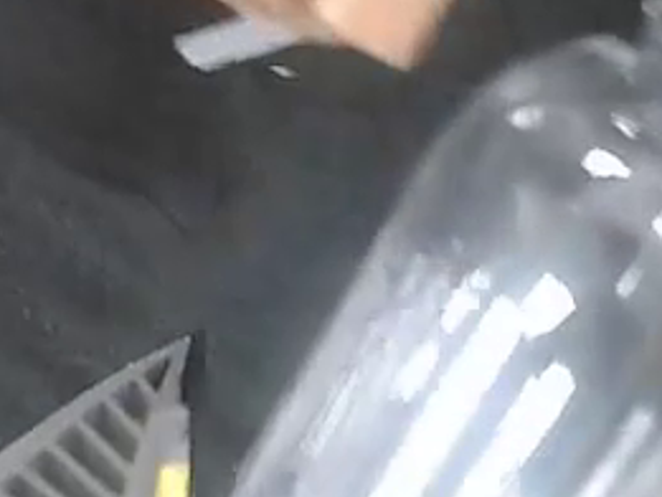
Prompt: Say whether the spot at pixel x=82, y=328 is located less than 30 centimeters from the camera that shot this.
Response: yes

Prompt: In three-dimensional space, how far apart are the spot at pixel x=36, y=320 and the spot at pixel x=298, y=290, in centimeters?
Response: approx. 3.9 centimeters

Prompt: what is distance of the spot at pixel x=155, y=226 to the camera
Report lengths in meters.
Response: approx. 0.158 meters

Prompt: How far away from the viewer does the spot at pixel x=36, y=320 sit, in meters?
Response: approx. 0.165 meters

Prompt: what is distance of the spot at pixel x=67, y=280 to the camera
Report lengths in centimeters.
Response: approx. 16.3 centimeters

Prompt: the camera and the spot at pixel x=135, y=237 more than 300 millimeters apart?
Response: no

